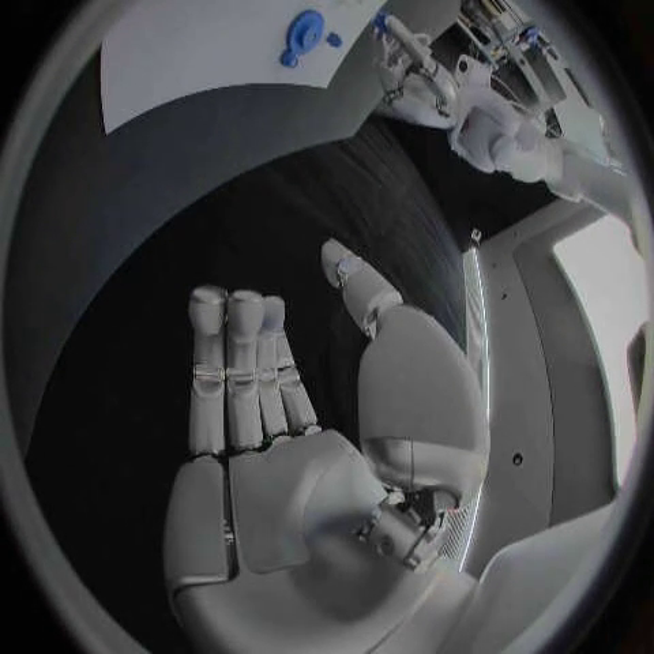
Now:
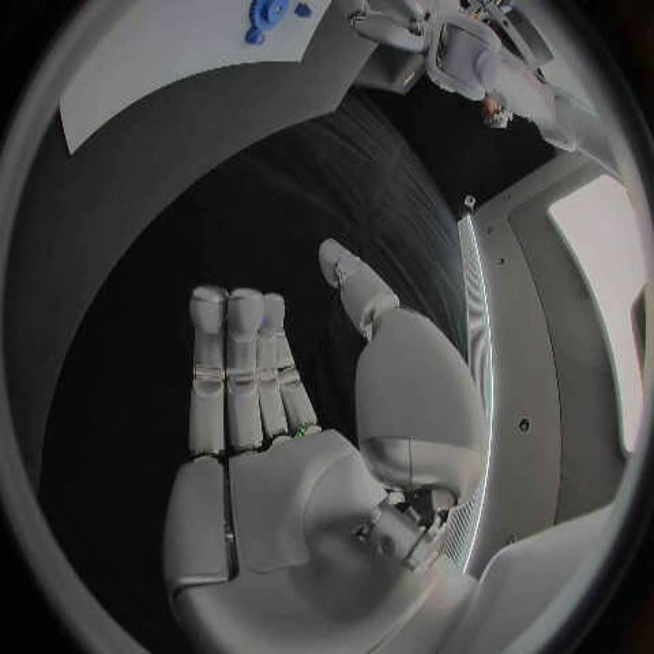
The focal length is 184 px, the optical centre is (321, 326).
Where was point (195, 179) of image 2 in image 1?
[219, 182]
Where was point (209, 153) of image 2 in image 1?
[234, 160]
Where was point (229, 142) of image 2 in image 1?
[254, 153]
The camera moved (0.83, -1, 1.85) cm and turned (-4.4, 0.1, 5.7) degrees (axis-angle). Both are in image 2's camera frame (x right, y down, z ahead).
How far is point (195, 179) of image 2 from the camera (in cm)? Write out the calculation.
Same point in image 1: (219, 182)
Lens distortion: too large to triangulate
Estimated depth ≈ 24.4 cm
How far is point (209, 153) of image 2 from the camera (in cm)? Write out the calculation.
Same point in image 1: (234, 160)
Lens distortion: too large to triangulate
Estimated depth ≈ 23.0 cm
